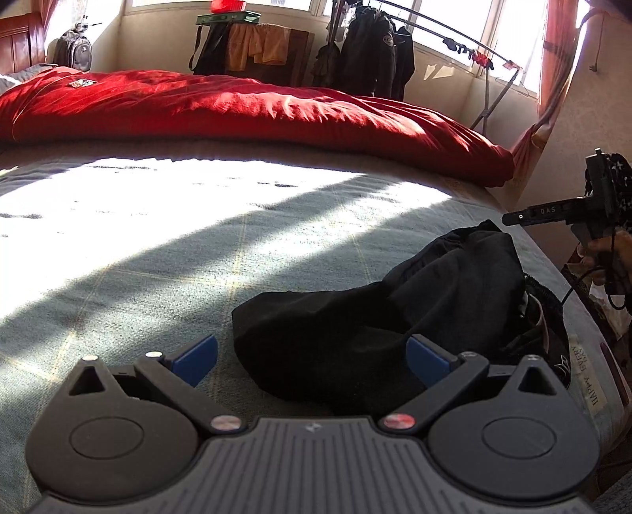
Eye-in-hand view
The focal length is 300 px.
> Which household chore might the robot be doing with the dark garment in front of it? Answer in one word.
Folding
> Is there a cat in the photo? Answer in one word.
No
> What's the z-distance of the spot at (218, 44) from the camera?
roughly 128.9 cm
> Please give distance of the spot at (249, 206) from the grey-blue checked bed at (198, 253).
roughly 13.6 cm
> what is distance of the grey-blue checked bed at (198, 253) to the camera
roughly 33.8 cm
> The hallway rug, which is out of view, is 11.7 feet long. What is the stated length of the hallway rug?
The hallway rug is stated to be 11.7 feet long.
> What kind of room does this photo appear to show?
It appears to show a sunlit bedroom.
